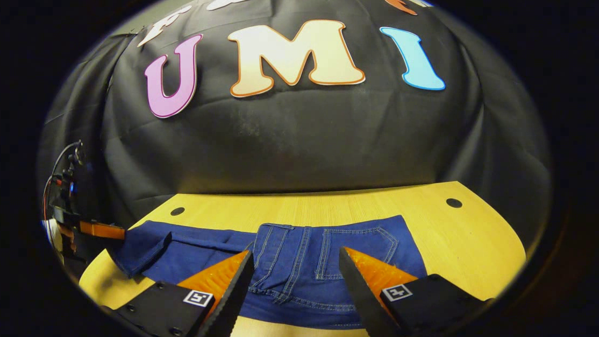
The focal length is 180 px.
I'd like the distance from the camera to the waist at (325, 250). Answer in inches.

From the lens, the waist at (325, 250) is about 10.4 inches away.

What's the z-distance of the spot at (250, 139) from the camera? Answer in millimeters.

The z-distance from the camera to the spot at (250, 139) is 460 millimeters.

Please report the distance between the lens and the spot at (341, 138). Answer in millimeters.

The spot at (341, 138) appears at a camera distance of 441 millimeters.

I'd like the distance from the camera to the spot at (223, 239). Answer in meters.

The depth of the spot at (223, 239) is 0.328 meters.

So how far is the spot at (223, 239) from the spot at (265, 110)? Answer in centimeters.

The spot at (223, 239) and the spot at (265, 110) are 37.5 centimeters apart.

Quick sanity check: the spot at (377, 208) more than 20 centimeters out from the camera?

yes

